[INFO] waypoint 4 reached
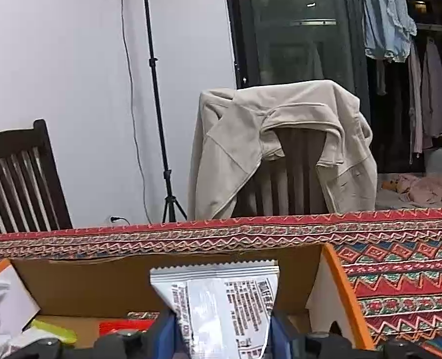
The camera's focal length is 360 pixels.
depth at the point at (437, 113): 2.81 meters
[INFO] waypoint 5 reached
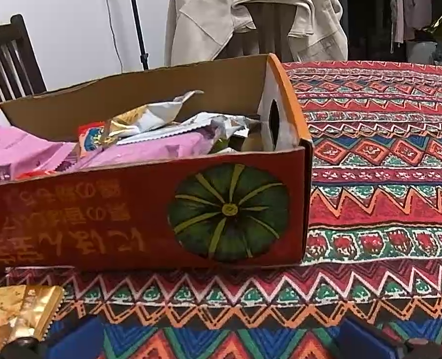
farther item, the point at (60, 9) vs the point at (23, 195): The point at (60, 9)
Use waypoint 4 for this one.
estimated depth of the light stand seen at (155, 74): 1.70 meters
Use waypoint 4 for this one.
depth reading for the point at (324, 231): 0.50 meters
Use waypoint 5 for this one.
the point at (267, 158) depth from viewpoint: 0.16 meters
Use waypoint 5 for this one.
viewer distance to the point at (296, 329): 0.15 meters
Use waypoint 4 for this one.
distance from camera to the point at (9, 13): 0.96 meters
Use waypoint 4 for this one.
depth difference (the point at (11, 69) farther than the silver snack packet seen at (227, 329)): 0.86 meters
